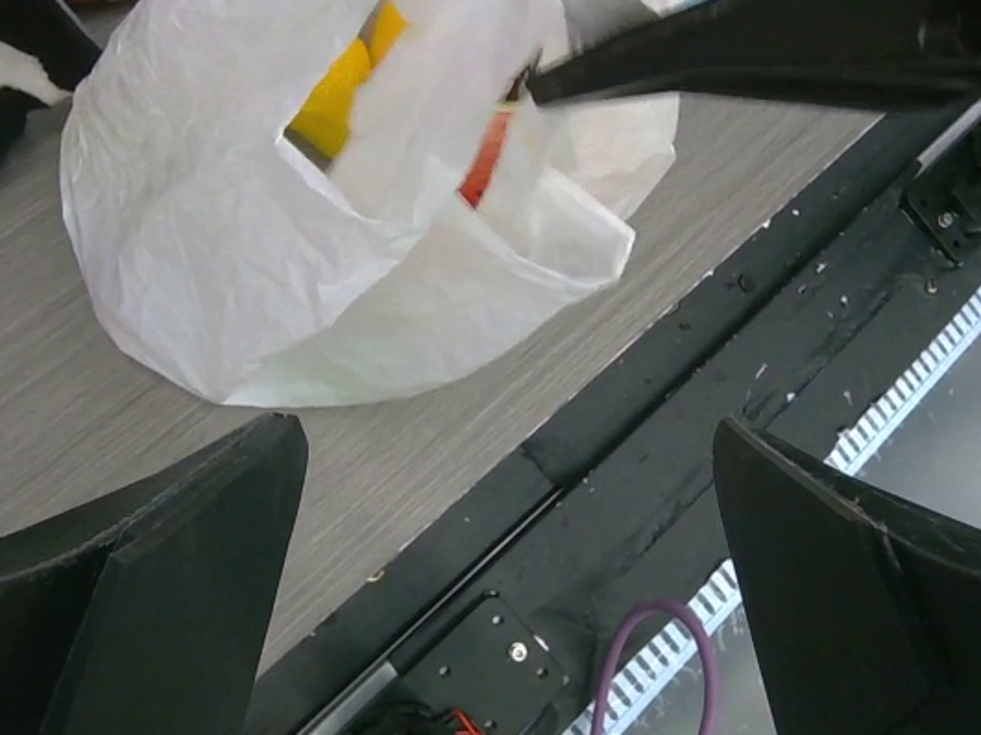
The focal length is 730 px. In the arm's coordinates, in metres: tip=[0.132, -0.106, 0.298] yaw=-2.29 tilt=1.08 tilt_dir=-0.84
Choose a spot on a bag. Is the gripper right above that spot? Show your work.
Bag: at (207, 244)
Spot straight below the gripper: (396, 461)
Error right in the image ≈ -0.084 m
Error up in the image ≈ 0.075 m
Image right, in the arm's axes = (cos(yaw), sin(yaw)) = (cos(-2.29), sin(-2.29)) = (-0.659, -0.752)
Image up, in the arm's axes = (-sin(yaw), cos(yaw)) = (0.752, -0.659)
Move = error right × image right + error up × image up = -0.084 × (-0.659, -0.752) + 0.075 × (0.752, -0.659) = (0.112, 0.014) m
New position = tip + move = (0.132, -0.106) + (0.112, 0.014) = (0.244, -0.092) m
Distance to move = √(0.112² + 0.014²) = 0.113 m
Lined up (within 0.02 m)? 0.113 ≥ 0.02, so no
